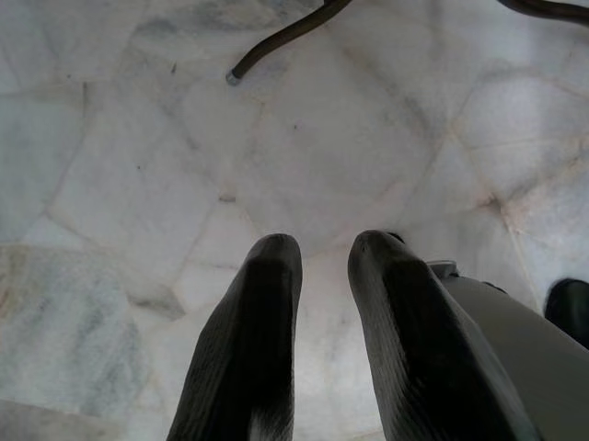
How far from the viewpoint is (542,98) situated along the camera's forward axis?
62.7 centimetres

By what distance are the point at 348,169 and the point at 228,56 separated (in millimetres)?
321

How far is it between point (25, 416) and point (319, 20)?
0.970 m

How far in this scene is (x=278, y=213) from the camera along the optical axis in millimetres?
692

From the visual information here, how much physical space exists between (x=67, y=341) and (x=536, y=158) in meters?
0.961

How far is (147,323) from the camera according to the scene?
736mm

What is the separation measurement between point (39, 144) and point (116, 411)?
610 millimetres

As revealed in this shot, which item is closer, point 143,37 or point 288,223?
point 288,223

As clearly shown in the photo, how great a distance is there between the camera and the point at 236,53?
28.16 inches

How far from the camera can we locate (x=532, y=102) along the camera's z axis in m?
0.629

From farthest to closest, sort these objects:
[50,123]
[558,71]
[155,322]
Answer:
[50,123]
[155,322]
[558,71]

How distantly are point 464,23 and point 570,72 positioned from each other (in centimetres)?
19.3

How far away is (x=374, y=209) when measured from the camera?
663 millimetres

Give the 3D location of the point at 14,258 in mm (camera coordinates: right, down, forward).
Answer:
(-624, 85, 819)

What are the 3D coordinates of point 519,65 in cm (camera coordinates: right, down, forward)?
(38.1, -26.5, 63.4)

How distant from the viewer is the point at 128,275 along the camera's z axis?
2.455 feet

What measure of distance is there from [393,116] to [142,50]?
540mm

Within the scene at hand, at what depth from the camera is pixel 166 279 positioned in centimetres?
73.1

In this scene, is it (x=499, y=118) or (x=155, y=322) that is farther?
(x=155, y=322)

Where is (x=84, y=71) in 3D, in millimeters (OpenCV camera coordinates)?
(-477, -335, 832)

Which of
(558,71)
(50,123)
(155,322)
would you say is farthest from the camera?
(50,123)

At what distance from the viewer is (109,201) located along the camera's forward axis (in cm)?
77.3

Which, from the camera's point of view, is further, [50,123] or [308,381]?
[50,123]
